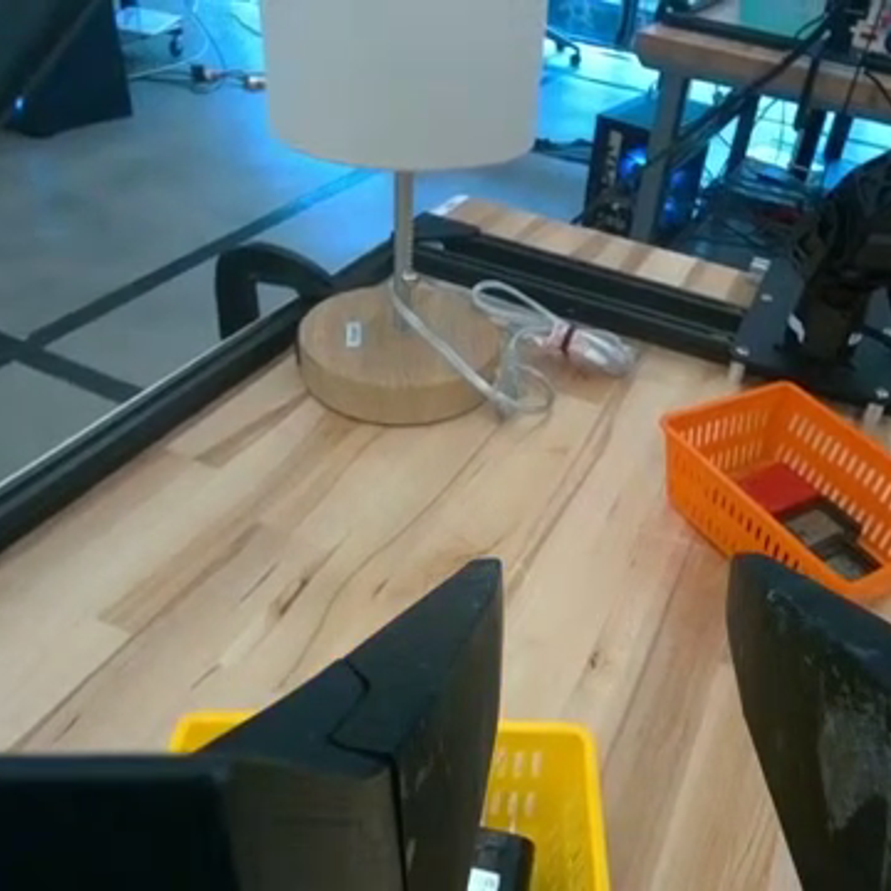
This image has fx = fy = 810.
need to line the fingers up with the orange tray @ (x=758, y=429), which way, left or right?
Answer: Right
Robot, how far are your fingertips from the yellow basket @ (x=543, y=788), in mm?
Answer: 225 millimetres
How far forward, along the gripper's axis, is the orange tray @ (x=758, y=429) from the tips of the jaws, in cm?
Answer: 41.0 centimetres
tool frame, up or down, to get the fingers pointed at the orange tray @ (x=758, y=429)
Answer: Down
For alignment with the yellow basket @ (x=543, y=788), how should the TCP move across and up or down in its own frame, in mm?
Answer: Left: 14 millimetres, down: 169 millimetres
